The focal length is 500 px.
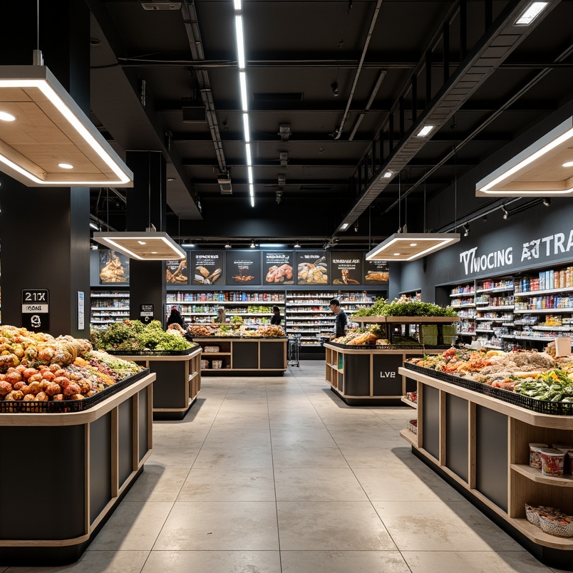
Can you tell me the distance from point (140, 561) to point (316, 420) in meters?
4.59

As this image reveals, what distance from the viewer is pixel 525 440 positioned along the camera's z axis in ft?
11.0

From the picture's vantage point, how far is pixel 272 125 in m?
9.41

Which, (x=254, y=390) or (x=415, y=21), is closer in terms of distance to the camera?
(x=415, y=21)

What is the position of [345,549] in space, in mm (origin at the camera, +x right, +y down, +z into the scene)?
(376, 1684, 3150)

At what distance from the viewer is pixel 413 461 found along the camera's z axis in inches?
207

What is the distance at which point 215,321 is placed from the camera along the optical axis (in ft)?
54.7

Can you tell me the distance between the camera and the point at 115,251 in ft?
55.1

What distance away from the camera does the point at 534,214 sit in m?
9.64

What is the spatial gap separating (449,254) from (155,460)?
10.8 m

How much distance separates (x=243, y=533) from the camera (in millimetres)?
3368

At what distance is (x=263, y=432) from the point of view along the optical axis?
256 inches

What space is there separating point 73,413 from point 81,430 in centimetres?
15

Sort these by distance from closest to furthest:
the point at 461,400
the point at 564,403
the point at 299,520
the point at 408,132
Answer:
the point at 564,403, the point at 299,520, the point at 461,400, the point at 408,132

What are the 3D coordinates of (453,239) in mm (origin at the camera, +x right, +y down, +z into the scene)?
(2586, -710, 7981)

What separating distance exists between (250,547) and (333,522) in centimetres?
73

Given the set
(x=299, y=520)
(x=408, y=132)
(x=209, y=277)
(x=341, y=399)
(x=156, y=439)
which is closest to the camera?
(x=299, y=520)

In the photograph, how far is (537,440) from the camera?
132 inches

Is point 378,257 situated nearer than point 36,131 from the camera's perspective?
No

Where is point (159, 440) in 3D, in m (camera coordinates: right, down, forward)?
(-1.56, 1.90, 6.08)

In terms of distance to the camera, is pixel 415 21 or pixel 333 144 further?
pixel 333 144

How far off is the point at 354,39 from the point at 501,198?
5140 millimetres

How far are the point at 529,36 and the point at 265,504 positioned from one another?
20.5 feet
